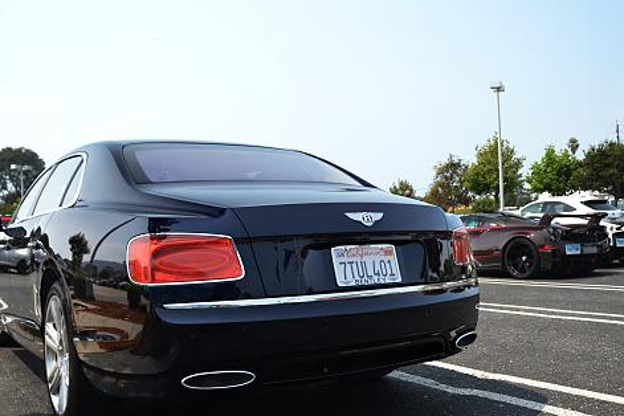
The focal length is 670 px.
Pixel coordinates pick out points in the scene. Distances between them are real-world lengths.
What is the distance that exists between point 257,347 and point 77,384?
1.08m

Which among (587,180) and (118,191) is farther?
(587,180)

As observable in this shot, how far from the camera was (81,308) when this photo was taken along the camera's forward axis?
10.1ft

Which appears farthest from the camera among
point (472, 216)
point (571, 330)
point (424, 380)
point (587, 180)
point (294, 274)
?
point (587, 180)

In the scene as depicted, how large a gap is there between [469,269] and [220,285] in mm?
1413

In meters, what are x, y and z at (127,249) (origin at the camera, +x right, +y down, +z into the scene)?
(-0.76, 0.17, 2.79)

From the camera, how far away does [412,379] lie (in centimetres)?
423

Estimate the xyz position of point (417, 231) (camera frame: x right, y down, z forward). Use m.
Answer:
(0.50, 0.11, 3.16)

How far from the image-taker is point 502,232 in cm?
1174

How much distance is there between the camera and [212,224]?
9.00 ft

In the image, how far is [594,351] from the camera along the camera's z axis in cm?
484

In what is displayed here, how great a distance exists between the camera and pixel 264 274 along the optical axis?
2.70 meters

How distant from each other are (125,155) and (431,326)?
72.1 inches

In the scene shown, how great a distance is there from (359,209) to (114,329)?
116 cm

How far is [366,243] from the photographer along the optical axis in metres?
2.96

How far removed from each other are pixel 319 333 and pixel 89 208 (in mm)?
1405

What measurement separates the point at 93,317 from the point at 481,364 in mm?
2730

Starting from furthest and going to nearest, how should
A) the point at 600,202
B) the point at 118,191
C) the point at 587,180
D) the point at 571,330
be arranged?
the point at 587,180, the point at 600,202, the point at 571,330, the point at 118,191

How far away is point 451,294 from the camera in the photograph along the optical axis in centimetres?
320

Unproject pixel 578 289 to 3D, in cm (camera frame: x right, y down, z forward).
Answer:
(365, 112, 906)

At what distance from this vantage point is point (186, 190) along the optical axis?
124 inches

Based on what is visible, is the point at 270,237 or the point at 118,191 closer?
the point at 270,237

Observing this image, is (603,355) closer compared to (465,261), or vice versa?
(465,261)
